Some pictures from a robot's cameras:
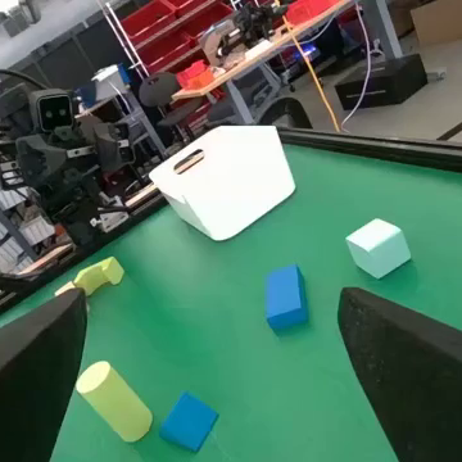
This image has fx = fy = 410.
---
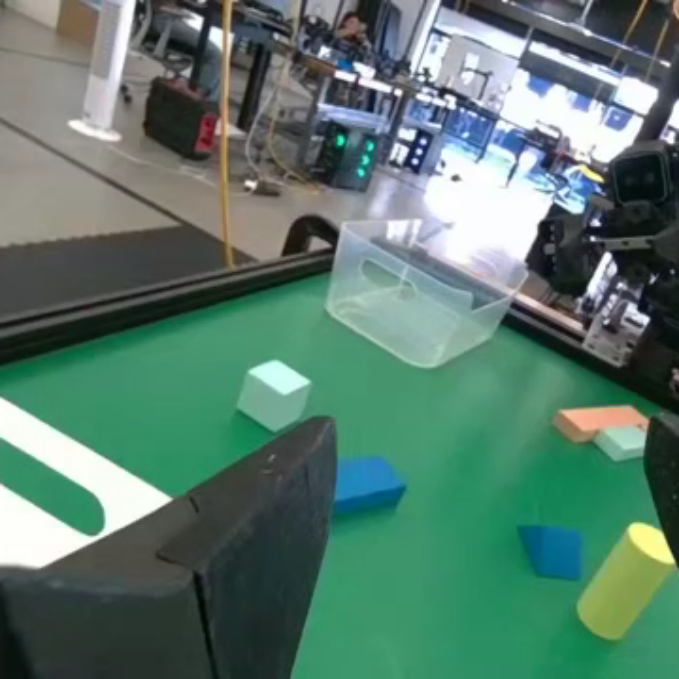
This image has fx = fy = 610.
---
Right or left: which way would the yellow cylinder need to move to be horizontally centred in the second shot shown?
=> Left.
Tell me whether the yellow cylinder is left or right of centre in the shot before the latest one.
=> Left.
